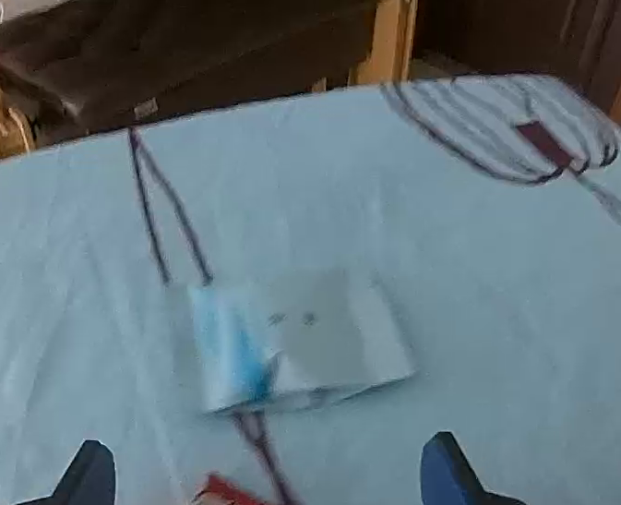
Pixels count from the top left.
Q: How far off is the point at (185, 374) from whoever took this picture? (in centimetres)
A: 17.1 cm.
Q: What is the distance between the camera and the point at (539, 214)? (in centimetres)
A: 24.5 cm.
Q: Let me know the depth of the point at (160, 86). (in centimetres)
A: 91.5 cm.
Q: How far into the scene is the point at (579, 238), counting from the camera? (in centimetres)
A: 23.7 cm.
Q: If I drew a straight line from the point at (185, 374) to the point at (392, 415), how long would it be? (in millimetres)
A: 66 mm.
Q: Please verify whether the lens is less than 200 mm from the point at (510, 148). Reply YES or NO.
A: NO.
